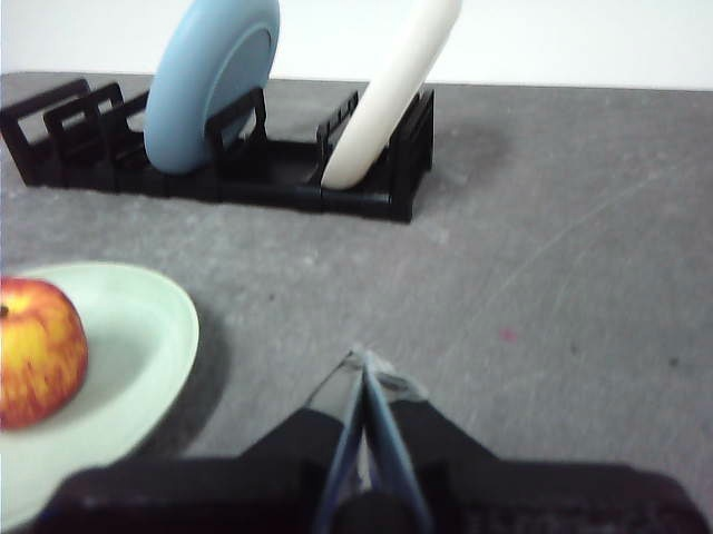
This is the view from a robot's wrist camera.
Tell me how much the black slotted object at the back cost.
I can't tell its price from the photo.
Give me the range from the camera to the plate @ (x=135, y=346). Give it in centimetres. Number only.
31.4
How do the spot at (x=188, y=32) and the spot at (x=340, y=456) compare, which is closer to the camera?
spot at (x=340, y=456)
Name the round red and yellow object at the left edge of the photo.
An apple
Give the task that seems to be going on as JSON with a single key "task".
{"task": "handling an apple and plates near a dish rack, perhaps racking plates or moving the apple"}
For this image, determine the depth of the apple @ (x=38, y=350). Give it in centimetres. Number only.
23.9
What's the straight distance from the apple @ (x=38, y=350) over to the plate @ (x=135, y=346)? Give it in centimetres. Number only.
7.7
